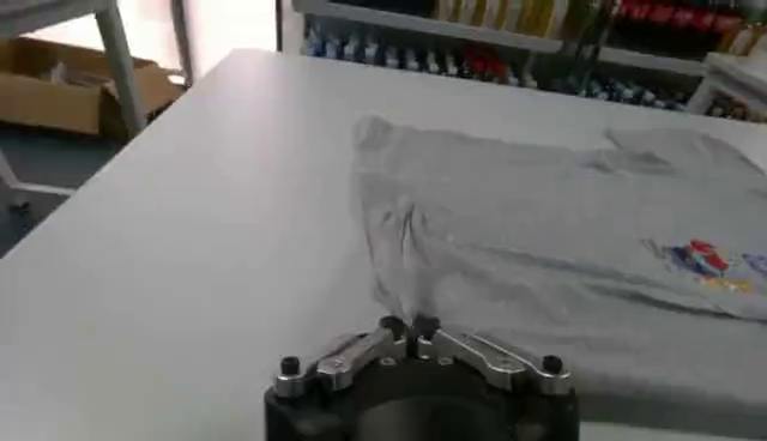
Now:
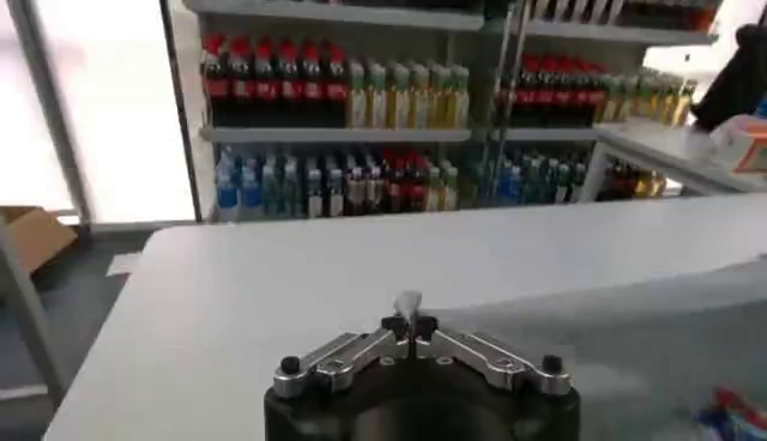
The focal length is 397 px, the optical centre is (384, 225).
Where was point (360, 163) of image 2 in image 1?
[439, 61]
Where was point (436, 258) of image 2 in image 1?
[467, 111]
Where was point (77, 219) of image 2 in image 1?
[183, 80]
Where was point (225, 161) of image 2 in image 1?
[313, 37]
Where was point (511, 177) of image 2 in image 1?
hidden
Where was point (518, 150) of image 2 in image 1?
[611, 78]
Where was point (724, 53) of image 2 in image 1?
out of view
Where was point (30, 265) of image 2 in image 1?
[144, 109]
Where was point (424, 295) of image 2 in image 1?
[443, 129]
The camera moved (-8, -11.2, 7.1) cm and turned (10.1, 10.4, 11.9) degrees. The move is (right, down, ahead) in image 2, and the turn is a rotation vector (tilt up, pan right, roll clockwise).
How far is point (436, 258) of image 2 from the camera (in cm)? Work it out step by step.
Same point in image 1: (467, 111)
Lens distortion: small
With the camera's turn undone = (467, 111) rotated by (-10.1, -10.4, -11.9) degrees = (376, 178)
Parallax in y = 178 - 258 = -80 px
Pixels from centre = 178 - 225 = -47 px
Depth = (focal length × move down - pixels from centre × move ahead) / parallax = (397 × (-11.2) - (-47) × 7.1) / (-80) = (-4446.4 - (-333.7)) / (-80) = -4112.7 / (-80) = 51.4 cm
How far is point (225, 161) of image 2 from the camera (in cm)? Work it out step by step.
Same point in image 1: (313, 37)
Lens distortion: small
With the camera's turn undone = (313, 37) rotated by (-10.1, -10.4, -11.9) degrees = (212, 134)
Parallax in y = 134 - 161 = -27 px
Pixels from centre = 134 - 225 = -91 px
Depth = (focal length × move down - pixels from centre × move ahead) / parallax = (397 × (-11.2) - (-91) × 7.1) / (-27) = (-4446.4 - (-646.1)) / (-27) = -3800.3 / (-27) = 140.8 cm
